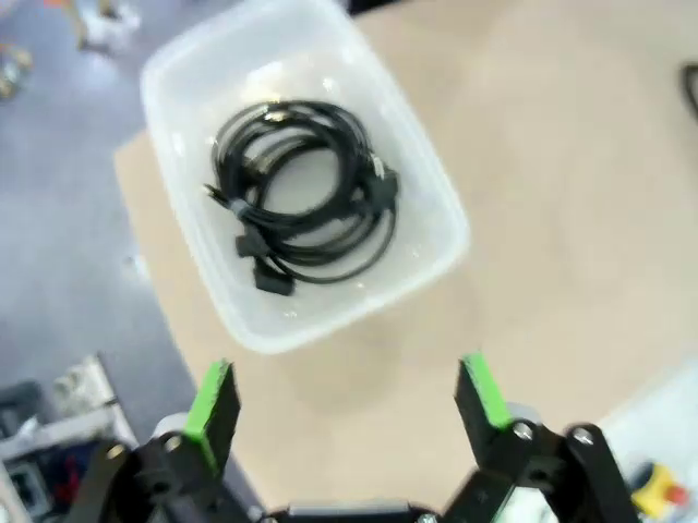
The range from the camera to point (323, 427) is 40.2 cm.
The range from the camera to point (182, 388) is 130.8 cm.
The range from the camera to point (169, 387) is 131.1 cm.
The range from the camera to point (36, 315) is 138.6 cm.
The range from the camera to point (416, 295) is 40.9 cm.
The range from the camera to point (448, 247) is 30.5 cm.
